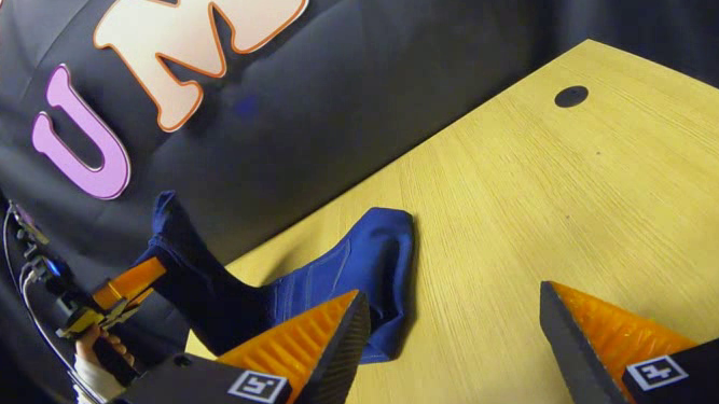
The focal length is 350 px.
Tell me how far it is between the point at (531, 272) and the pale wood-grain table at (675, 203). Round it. Approx. 17 centimetres.
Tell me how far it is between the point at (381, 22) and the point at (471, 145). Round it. Approx. 29 centimetres.
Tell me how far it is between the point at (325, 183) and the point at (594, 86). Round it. Approx. 53 centimetres.
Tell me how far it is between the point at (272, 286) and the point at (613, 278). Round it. Approx. 53 centimetres.
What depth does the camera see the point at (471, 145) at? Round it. Approx. 54 centimetres.
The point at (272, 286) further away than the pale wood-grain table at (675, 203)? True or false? True.
